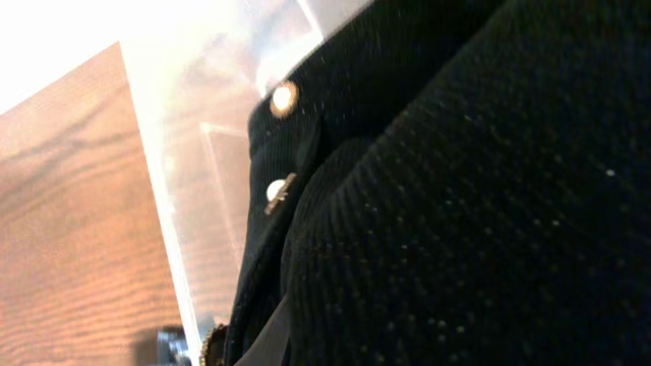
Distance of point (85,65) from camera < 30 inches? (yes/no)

yes

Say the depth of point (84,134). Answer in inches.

The depth is 15.4 inches.

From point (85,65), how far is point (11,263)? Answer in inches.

Just about 10.6 inches.

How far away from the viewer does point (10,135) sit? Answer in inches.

Depth: 17.4 inches.

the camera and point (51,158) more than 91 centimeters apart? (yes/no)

no

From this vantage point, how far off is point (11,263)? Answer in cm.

Around 41.7 centimeters.

